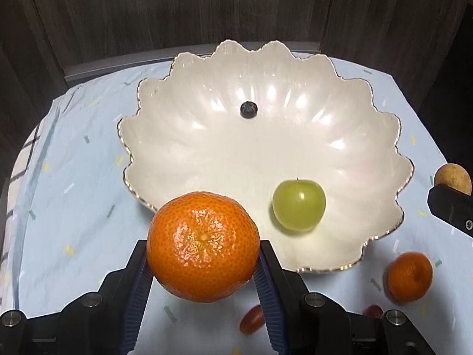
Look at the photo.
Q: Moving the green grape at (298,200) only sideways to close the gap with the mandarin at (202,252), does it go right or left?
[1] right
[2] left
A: 2
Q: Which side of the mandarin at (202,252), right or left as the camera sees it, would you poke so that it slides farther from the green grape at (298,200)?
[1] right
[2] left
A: 1
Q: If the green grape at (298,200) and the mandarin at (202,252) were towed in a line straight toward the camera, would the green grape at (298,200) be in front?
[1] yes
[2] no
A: 2
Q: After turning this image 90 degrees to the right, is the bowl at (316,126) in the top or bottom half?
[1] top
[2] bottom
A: 2
